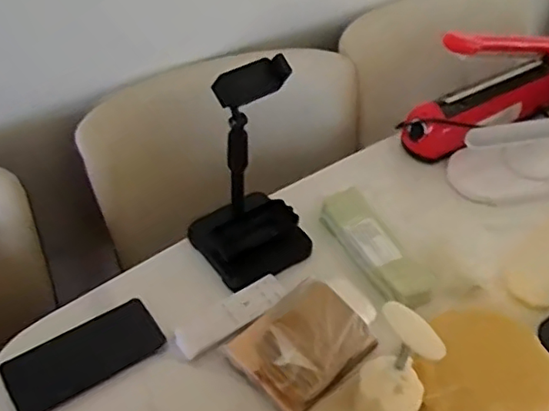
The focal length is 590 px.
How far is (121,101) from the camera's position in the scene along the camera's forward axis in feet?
2.63

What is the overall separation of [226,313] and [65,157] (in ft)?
1.11

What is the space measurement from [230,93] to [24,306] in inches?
17.69

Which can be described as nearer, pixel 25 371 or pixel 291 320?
pixel 291 320

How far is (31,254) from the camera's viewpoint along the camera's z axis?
31.00 inches

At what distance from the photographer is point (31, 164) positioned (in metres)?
0.80

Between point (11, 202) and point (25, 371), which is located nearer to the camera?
point (25, 371)

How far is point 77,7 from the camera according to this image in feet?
2.15

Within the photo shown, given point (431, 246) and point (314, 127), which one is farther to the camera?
point (314, 127)

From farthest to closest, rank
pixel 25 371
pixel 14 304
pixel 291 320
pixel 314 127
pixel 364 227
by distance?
pixel 314 127 → pixel 14 304 → pixel 364 227 → pixel 25 371 → pixel 291 320

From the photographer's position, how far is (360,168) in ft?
2.88

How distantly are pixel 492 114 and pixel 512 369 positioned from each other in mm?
430

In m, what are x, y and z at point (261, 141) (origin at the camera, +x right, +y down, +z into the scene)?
(-0.022, -0.103, 0.958)

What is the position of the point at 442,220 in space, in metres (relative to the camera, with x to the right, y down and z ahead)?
(0.228, 0.021, 0.806)

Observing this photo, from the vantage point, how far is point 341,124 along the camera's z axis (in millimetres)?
987

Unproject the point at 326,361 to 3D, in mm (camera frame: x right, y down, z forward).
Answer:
(47, 140, 535)

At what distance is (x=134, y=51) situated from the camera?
2.659 feet

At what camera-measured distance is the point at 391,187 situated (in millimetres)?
857

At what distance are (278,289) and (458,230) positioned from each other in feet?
0.88

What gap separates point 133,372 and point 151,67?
441mm

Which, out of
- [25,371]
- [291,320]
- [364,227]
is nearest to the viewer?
[291,320]

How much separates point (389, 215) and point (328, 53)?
0.962 feet

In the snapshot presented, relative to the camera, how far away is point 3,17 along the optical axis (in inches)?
24.05
